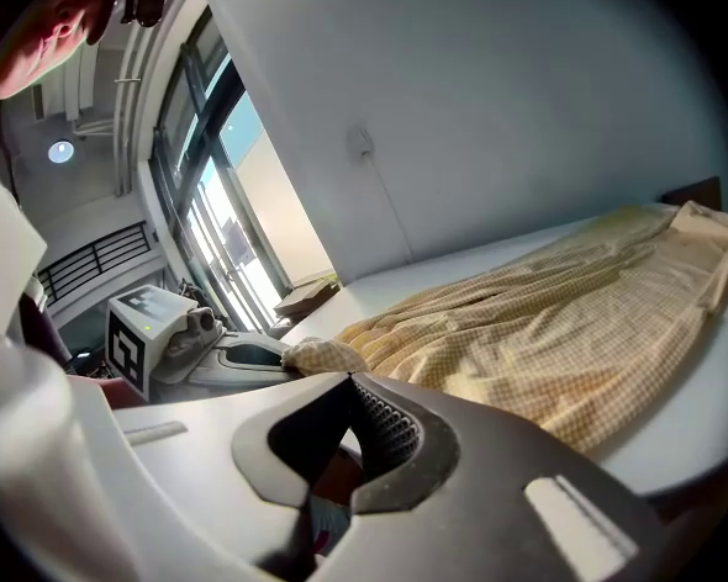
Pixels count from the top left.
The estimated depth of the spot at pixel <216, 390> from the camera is 110 millimetres.
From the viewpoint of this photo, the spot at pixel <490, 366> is 179 millimetres away.
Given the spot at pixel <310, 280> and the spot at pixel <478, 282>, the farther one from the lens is the spot at pixel <310, 280>.
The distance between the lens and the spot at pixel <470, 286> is 337 millimetres.
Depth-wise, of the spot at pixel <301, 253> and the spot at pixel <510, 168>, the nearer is the spot at pixel <510, 168>.
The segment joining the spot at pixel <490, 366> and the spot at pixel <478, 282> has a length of 202 millimetres.
